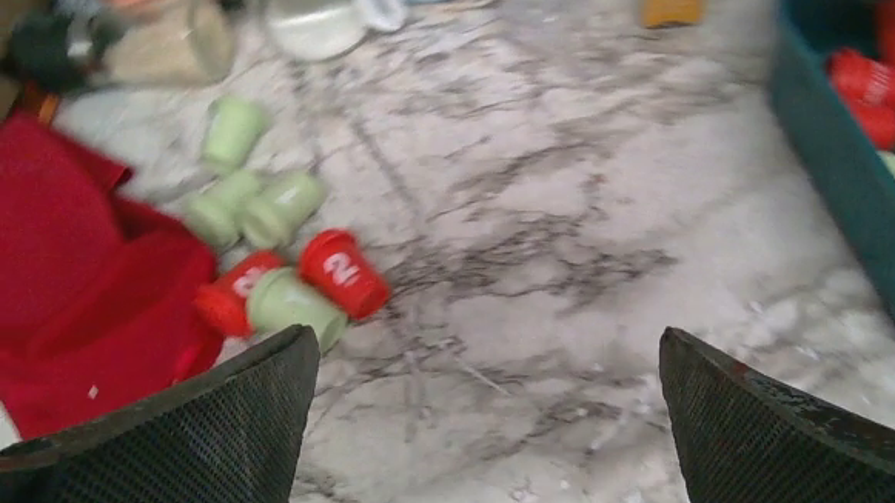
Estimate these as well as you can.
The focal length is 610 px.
How far must the fingertips go to be at the red cloth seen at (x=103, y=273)?
about 25.0 cm
